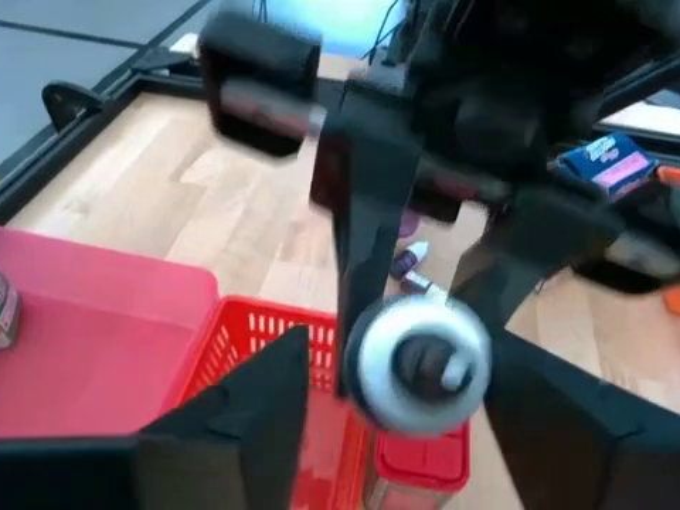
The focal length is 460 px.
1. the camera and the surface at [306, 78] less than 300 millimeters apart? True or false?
True
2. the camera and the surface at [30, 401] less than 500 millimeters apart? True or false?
True
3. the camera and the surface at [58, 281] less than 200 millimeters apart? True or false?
False
